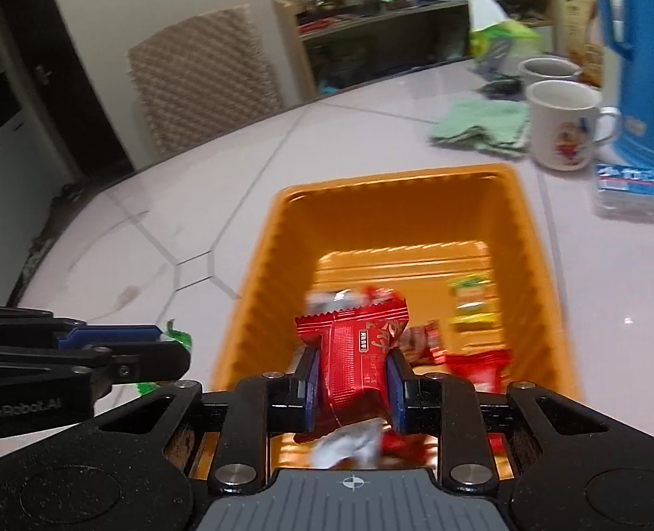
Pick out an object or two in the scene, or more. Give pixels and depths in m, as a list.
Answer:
- chair [203,73]: 1.142 m
- red snack packet [357,353]: 0.138 m

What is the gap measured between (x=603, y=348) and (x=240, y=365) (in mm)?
263

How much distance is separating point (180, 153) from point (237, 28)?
63.5 centimetres

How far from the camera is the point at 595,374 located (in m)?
0.235

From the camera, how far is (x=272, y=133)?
0.649m

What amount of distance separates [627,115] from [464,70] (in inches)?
15.09

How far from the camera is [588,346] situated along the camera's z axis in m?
0.252

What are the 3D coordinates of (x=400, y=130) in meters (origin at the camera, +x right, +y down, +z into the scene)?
(0.103, -0.193, 0.545)

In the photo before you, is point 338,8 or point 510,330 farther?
point 338,8

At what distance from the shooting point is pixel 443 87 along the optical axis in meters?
0.625

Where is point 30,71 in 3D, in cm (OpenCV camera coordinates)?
(-237.1, -150.3, 226.0)

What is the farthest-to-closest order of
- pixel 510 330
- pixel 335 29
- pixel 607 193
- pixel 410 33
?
pixel 410 33
pixel 335 29
pixel 607 193
pixel 510 330

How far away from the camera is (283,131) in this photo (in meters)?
0.649

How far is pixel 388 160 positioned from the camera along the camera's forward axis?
49.6cm

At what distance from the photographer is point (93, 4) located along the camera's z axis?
105.4 cm

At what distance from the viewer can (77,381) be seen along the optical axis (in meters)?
0.110

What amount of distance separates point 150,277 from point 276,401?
414 mm
